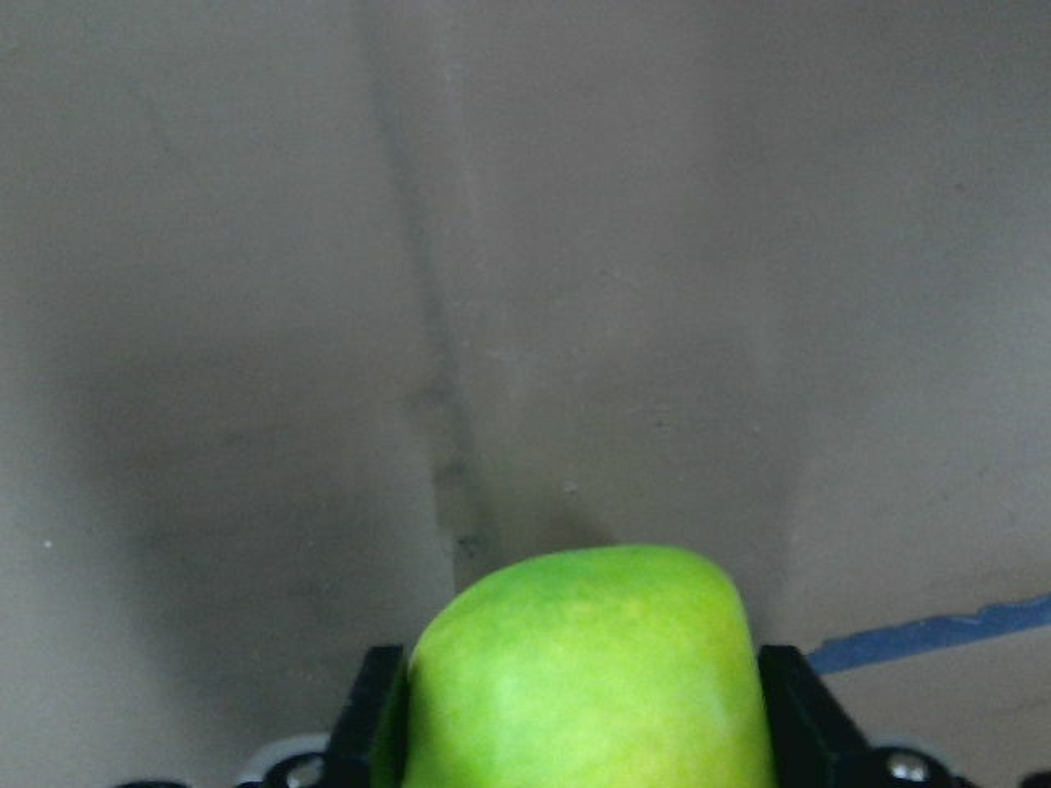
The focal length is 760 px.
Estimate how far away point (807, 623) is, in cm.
19.5
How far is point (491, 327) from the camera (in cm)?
17.1
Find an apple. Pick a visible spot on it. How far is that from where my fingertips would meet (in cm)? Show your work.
Where the fingertips would meet: pixel (588, 669), depth ≈ 16.0 cm
Apple: pixel (582, 668), depth ≈ 13.0 cm
Ahead = object depth − fingertip depth = 13.0 − 16.0 = -3.0 cm
Right of the fingertips ≈ -0.3 cm
Down from the fingertips ≈ -1.1 cm
Total distance = √(ahead² + right² + down²) = √((-3.0)² + (-0.3)² + (-1.1)²) = 3.2 cm
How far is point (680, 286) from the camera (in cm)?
17.2
